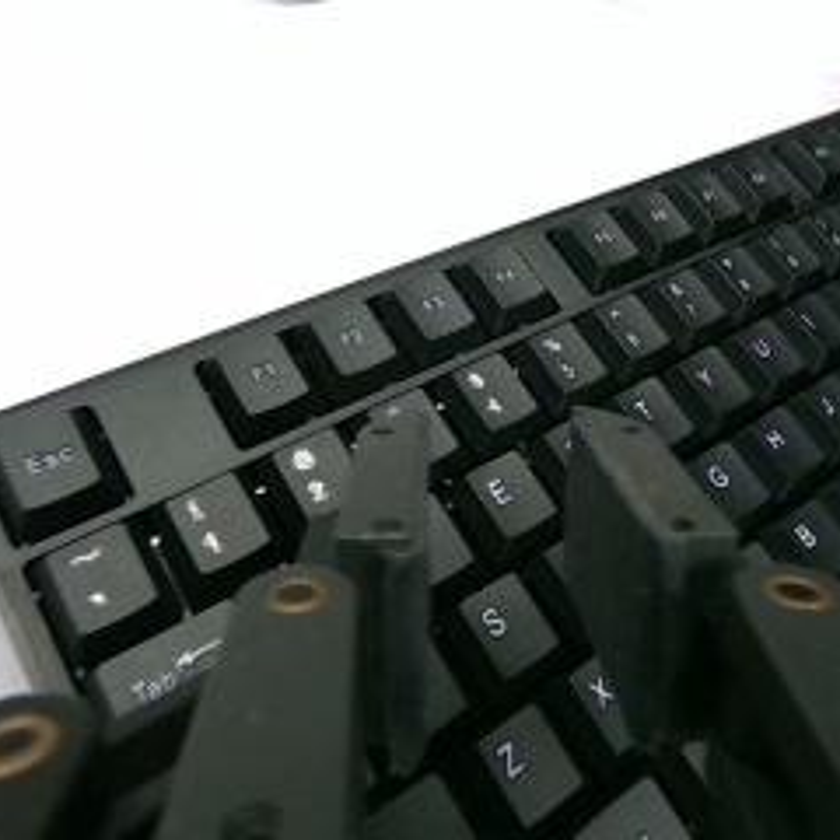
Prompt: will need to grip the key located at x=260, y=390, how wide is it
Response: About 1.6 cm.

Prompt: I want to know how far the key located at x=260, y=390 is from the camera.
Response: About 13.6 cm.

Prompt: For the log: distance between the key located at x=260, y=390 and the black keyboard located at x=806, y=302?
Response: About 13.0 cm.

